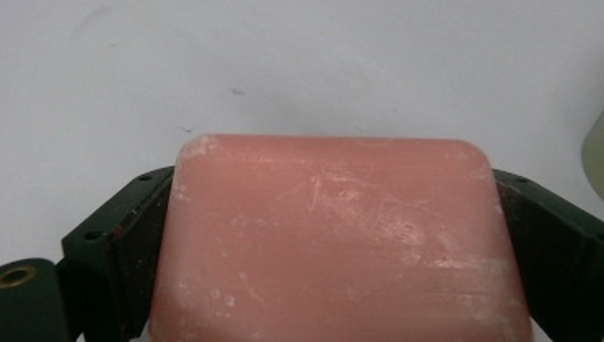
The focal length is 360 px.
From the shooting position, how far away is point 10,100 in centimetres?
12.4

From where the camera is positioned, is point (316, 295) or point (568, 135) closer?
point (316, 295)

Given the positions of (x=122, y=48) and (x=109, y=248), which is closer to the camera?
(x=109, y=248)

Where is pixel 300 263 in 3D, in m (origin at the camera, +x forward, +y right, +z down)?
(0.068, 0.000, 0.018)

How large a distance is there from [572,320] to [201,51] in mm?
134

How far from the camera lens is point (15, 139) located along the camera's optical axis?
11.7 cm

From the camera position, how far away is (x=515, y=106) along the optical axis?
0.415 ft

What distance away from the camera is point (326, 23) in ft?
0.47

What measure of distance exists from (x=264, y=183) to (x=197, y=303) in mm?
27

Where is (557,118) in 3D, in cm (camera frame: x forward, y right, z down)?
(12.5, 9.0, -1.9)

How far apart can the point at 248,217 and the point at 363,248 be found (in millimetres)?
24

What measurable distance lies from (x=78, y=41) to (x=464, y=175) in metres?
0.14

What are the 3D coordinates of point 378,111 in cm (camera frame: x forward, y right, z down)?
(12.4, 2.7, -2.1)

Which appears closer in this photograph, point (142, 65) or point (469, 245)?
point (469, 245)

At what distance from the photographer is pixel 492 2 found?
150 mm

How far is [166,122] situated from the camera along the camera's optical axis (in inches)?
4.75

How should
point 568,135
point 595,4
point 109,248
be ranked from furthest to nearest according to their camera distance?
point 595,4 → point 568,135 → point 109,248

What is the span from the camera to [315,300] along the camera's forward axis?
0.07m

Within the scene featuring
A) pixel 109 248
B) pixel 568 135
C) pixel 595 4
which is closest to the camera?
pixel 109 248

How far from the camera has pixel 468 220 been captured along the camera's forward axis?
7.2cm

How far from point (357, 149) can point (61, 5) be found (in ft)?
0.48

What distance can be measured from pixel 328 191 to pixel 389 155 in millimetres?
16

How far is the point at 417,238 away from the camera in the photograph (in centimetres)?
7.0
